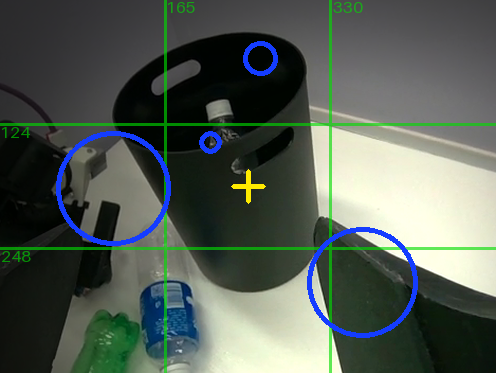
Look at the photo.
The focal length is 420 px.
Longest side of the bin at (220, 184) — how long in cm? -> 29.5 centimetres.
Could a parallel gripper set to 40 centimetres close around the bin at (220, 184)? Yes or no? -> Yes.
